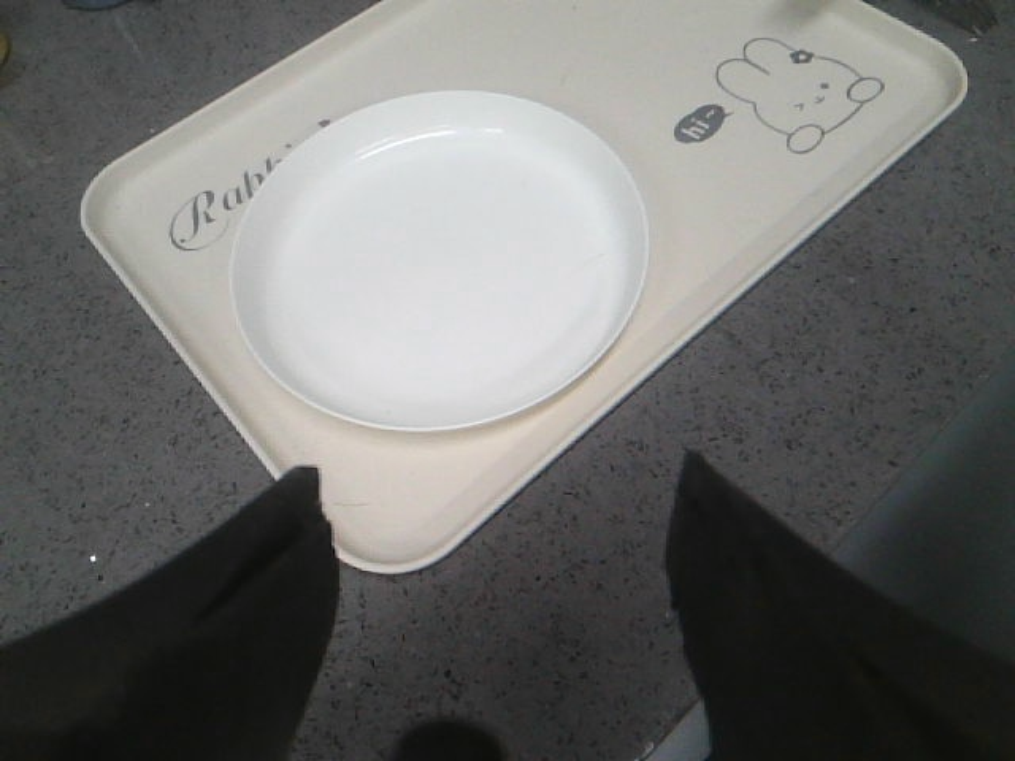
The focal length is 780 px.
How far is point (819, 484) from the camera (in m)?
0.293
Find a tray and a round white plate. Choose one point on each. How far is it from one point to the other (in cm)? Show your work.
Tray: at (749, 114), depth ≈ 38.9 cm
Round white plate: at (441, 257), depth ≈ 35.8 cm
Offset in the image plane ≈ 16.8 cm
Depth offset = 38.9 - 35.8 = 3.1 cm
Straight-line distance = √(offset in the image plane² + depth offset²) = √(16.8² + 3.1²) = 17.1 cm
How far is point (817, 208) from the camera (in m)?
0.358
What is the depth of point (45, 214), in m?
0.395
